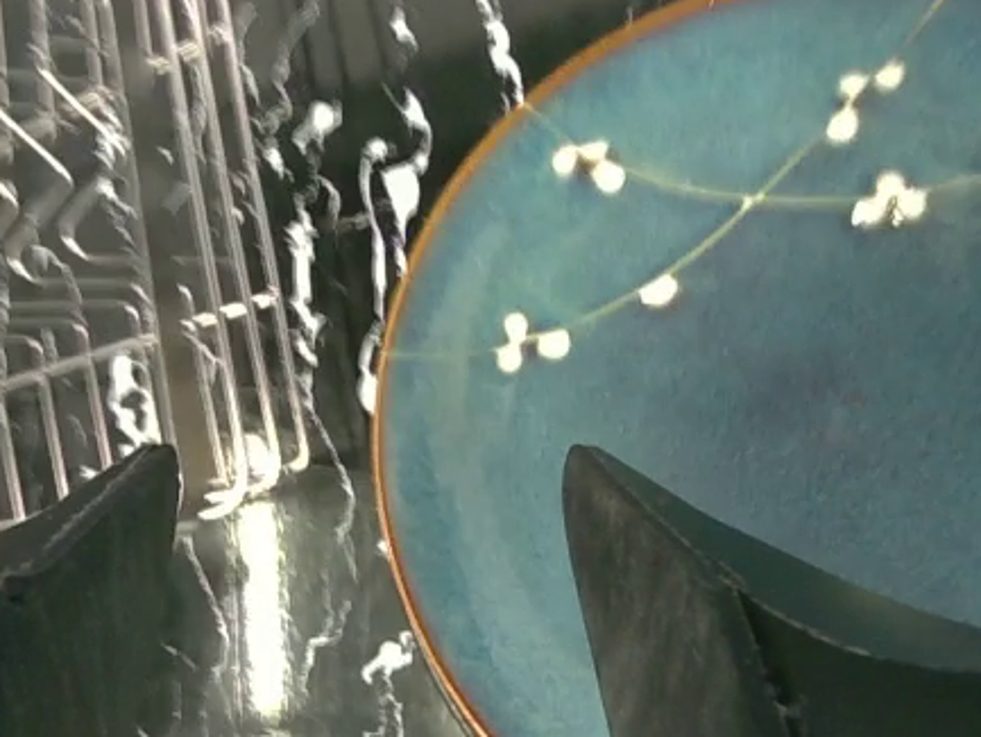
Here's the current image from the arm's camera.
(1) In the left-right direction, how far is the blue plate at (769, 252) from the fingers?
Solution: 99 millimeters to the right.
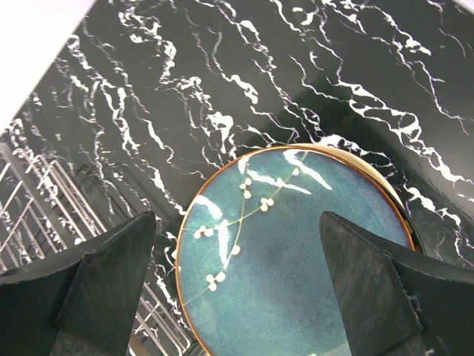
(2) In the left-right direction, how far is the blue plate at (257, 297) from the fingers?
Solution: 18 millimeters to the right.
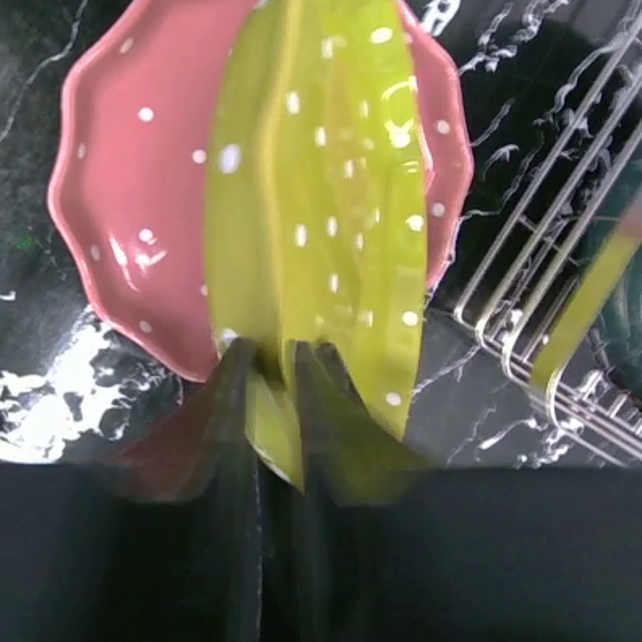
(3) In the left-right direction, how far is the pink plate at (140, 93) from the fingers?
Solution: 60 millimeters to the left.
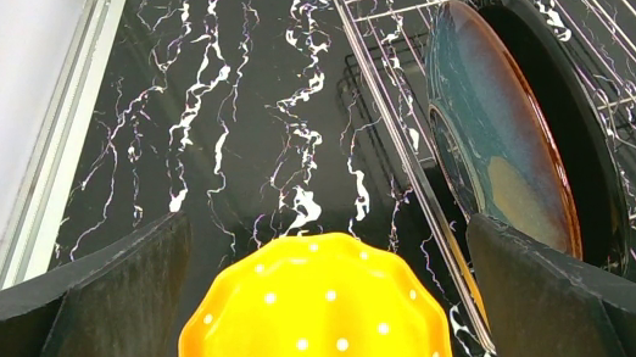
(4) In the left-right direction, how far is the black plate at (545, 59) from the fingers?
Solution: 104 millimeters to the right.
